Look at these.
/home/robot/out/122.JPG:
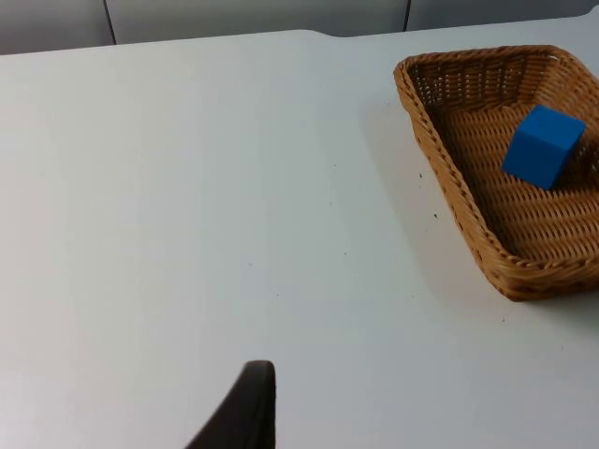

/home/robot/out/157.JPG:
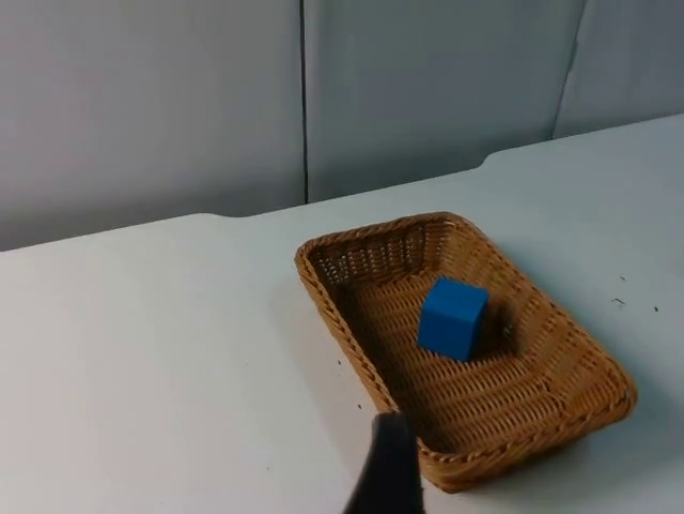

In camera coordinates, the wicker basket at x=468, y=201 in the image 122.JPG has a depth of 466 mm.
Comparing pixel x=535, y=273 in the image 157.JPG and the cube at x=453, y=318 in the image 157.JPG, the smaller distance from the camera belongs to the cube at x=453, y=318 in the image 157.JPG.
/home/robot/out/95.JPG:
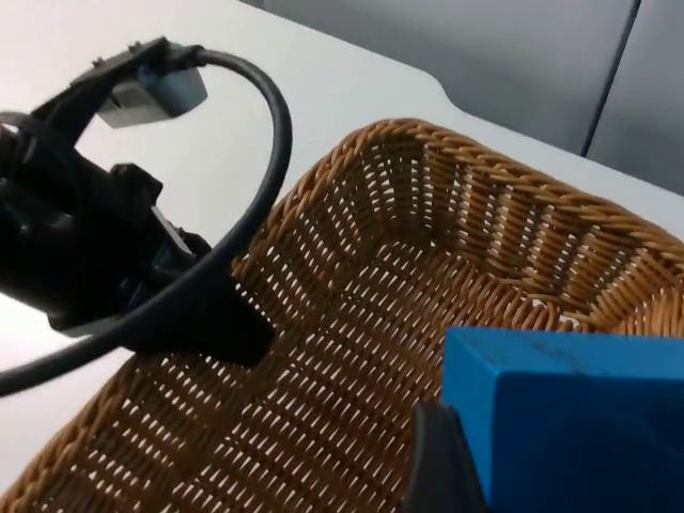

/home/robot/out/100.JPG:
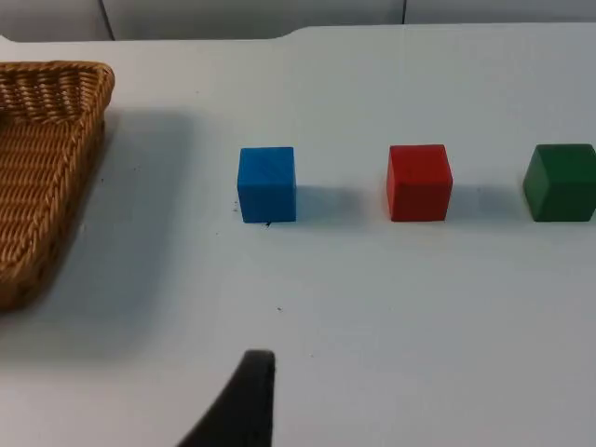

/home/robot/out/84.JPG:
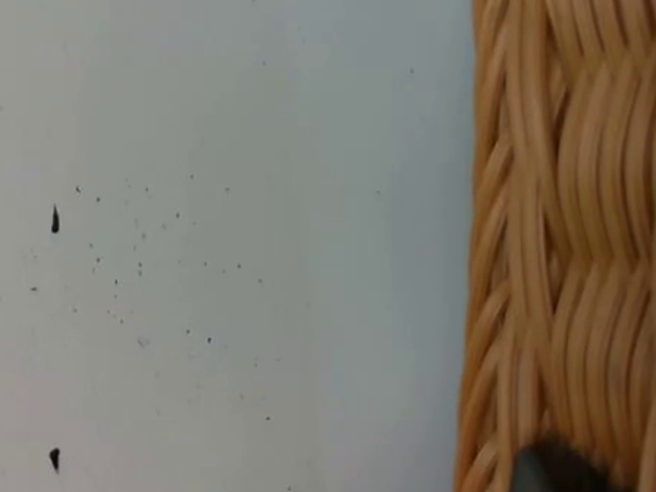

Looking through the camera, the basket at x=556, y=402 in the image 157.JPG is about 570 mm away.
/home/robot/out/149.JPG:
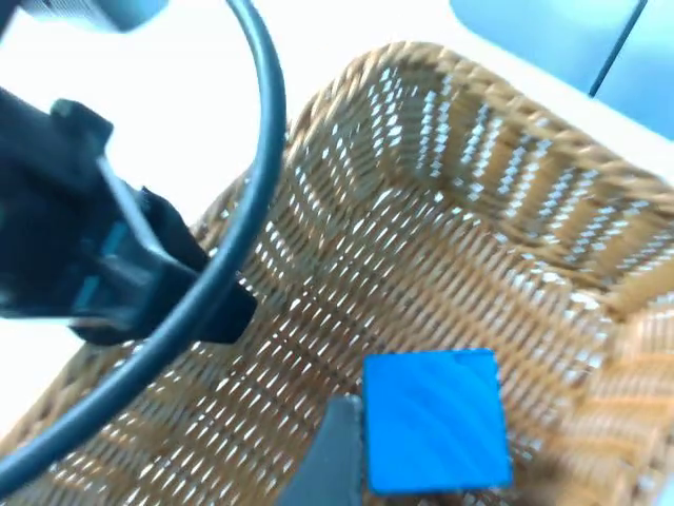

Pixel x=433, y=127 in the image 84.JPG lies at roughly 271 mm from the camera.
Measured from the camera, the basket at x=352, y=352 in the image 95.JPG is 399 mm away.
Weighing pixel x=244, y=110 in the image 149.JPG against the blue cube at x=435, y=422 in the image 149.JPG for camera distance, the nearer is the blue cube at x=435, y=422 in the image 149.JPG.
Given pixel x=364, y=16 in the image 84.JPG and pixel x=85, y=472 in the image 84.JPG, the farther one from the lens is pixel x=364, y=16 in the image 84.JPG.
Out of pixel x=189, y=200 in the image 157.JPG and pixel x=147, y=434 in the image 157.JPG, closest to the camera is pixel x=147, y=434 in the image 157.JPG.
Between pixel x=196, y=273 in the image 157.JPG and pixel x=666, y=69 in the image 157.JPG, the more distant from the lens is pixel x=666, y=69 in the image 157.JPG.
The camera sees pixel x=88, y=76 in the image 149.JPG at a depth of 487 mm.
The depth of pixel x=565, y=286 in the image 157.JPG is 716 mm.
